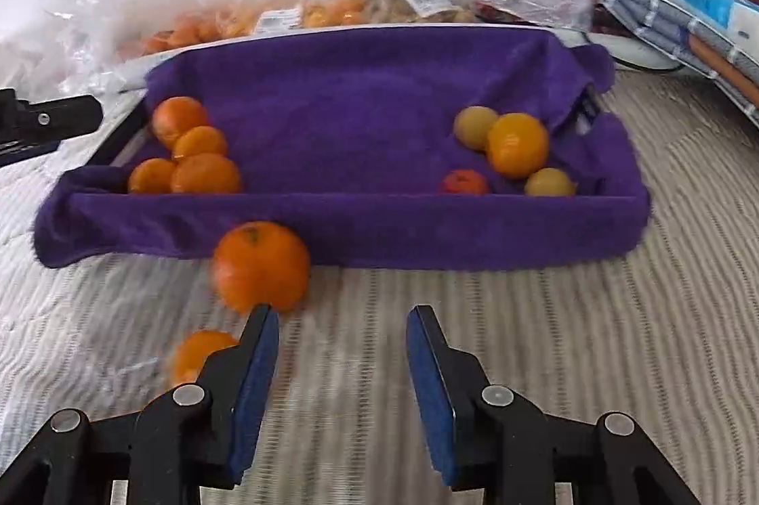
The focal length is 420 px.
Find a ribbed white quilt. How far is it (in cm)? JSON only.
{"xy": [537, 359], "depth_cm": 14.8}
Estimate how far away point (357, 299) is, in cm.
18.6
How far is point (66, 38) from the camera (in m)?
0.371
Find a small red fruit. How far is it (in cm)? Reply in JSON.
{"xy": [463, 181], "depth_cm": 19.7}
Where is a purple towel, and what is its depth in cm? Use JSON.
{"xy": [354, 95], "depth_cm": 30.4}
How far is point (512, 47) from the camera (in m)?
0.291
